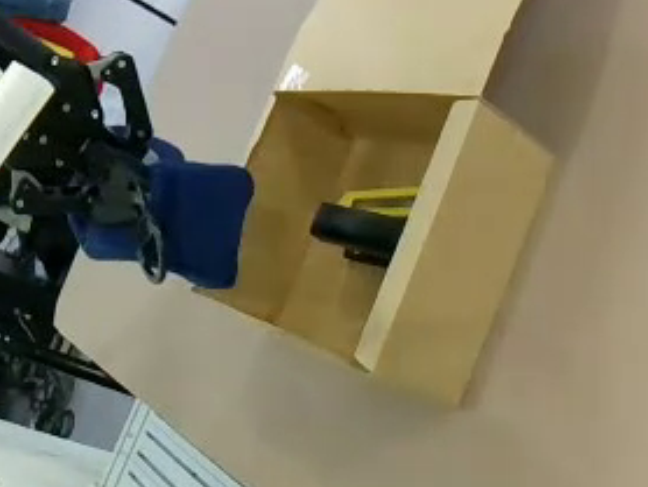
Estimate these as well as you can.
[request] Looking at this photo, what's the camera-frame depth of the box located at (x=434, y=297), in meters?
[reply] 0.513
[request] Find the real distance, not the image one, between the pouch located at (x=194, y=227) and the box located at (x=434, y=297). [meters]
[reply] 0.151
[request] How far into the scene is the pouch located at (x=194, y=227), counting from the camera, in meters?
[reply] 0.491
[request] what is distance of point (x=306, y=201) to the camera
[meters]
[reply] 0.730
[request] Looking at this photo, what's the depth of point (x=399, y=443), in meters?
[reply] 0.567
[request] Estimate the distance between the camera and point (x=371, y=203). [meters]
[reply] 0.671
